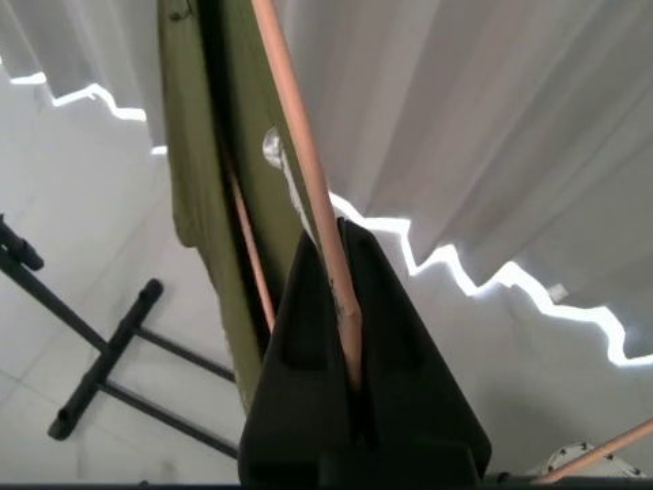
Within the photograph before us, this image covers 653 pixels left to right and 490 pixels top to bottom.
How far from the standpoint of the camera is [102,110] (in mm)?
1326

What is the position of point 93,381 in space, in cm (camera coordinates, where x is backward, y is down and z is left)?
(-96.0, 31.1, 53.1)

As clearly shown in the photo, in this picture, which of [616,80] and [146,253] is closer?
[616,80]

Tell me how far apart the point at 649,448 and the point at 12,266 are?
1.402 m

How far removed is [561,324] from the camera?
1201 millimetres

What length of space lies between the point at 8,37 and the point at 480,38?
50.91 inches

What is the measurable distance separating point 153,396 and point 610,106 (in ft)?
3.509

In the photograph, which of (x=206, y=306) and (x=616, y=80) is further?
(x=206, y=306)

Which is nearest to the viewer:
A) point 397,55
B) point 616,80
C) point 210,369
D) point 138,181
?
point 616,80

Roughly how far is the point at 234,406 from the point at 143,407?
20.8cm

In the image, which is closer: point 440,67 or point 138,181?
point 440,67

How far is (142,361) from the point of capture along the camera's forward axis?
102.2cm

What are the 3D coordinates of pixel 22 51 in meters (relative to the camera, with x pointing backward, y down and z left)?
(-1.239, -0.582, 0.910)

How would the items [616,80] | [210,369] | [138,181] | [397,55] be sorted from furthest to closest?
[138,181] → [210,369] → [397,55] → [616,80]

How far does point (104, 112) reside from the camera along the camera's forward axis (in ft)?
4.354

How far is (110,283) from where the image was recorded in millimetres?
1095

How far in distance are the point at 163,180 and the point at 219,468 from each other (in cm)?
78.8

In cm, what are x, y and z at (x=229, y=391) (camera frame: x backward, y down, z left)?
(-102.0, 34.4, 23.0)

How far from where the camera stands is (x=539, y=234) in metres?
1.020

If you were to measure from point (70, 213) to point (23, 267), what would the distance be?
0.619 meters

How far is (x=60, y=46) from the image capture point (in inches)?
46.71

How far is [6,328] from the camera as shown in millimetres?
1007

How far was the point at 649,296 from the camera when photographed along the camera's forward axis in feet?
3.406
